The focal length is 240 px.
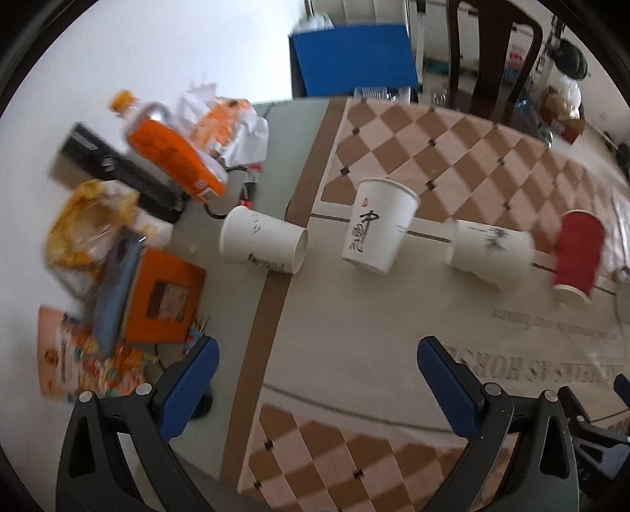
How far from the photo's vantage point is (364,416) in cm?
24.3

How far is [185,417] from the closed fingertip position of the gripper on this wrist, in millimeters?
83

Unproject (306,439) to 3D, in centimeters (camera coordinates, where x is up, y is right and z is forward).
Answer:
(-21.8, -1.4, 24.9)

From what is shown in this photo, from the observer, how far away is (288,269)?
0.905 ft

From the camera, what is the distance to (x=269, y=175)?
389mm

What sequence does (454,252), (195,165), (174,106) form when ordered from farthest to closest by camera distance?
(174,106) → (195,165) → (454,252)

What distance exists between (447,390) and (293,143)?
43.4 centimetres

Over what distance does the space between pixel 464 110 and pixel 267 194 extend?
3.148 feet

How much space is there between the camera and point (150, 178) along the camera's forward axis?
11.44 inches

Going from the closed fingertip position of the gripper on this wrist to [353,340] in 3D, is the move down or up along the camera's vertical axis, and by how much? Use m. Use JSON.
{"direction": "down", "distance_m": 0.053}

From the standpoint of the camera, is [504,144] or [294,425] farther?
[504,144]

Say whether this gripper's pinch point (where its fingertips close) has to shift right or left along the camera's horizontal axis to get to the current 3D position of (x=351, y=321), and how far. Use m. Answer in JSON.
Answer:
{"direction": "right", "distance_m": 0.041}

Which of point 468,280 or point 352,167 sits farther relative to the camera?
point 352,167

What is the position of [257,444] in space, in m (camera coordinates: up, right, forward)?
(-0.245, -0.082, 0.259)

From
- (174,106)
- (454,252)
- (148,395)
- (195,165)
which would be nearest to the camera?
(148,395)

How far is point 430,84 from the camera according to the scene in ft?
4.324

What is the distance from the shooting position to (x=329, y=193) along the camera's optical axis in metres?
0.346

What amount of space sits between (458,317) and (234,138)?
1.491 ft

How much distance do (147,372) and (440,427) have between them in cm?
47.5

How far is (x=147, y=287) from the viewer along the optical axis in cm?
24.2

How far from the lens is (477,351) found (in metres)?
0.230

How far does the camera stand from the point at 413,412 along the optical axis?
9.02 inches

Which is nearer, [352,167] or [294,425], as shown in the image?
[294,425]

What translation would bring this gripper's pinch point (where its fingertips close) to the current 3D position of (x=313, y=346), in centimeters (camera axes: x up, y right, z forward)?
(-6.3, -0.5, 15.6)

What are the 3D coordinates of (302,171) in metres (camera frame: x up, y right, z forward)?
(0.153, -0.025, 0.370)

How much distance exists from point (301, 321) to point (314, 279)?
0.186 feet

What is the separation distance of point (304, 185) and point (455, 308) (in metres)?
0.278
